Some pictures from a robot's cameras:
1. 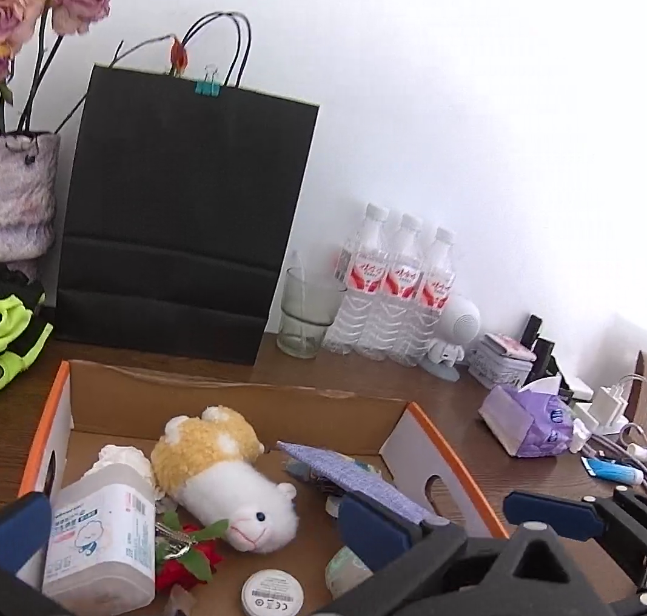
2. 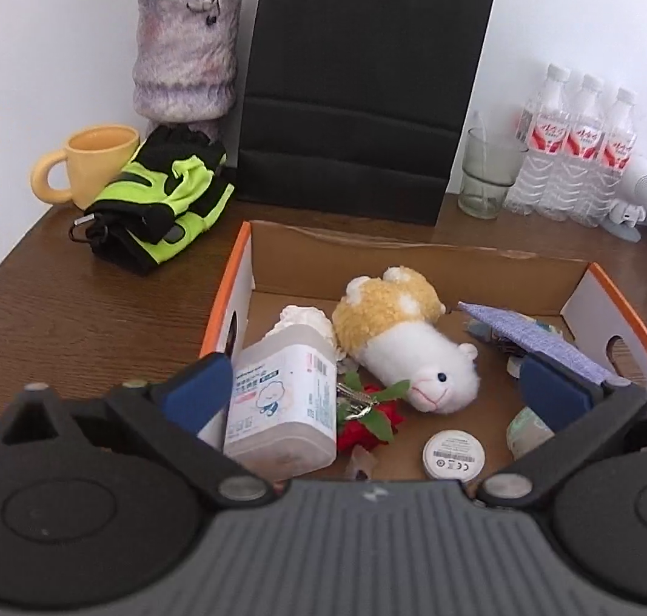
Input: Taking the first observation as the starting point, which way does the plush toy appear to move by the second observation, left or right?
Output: right
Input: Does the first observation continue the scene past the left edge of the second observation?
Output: no
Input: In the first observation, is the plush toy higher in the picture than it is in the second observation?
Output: no
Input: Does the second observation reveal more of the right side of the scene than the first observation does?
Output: no
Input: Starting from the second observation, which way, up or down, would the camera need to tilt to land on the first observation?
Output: up
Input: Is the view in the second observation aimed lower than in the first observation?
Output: yes
